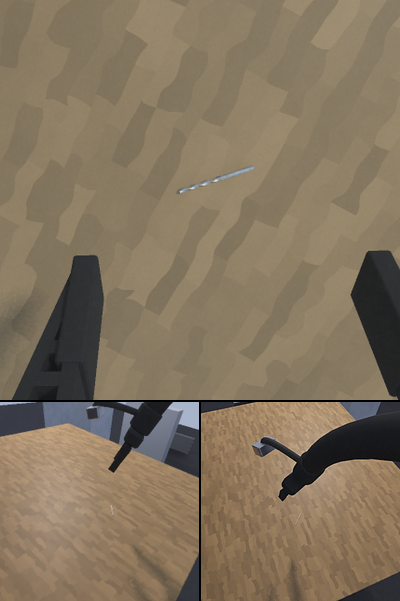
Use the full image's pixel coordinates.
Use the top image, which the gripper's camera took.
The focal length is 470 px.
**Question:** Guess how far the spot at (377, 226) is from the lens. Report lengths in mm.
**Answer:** 307 millimetres

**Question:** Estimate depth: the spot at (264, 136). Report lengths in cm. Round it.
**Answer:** 29 centimetres

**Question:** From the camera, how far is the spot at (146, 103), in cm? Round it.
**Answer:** 28 centimetres

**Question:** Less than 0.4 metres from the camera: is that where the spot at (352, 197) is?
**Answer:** yes

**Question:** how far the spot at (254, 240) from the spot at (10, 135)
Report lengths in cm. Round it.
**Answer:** 17 centimetres

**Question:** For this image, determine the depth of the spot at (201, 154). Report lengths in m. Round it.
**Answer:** 0.29 metres

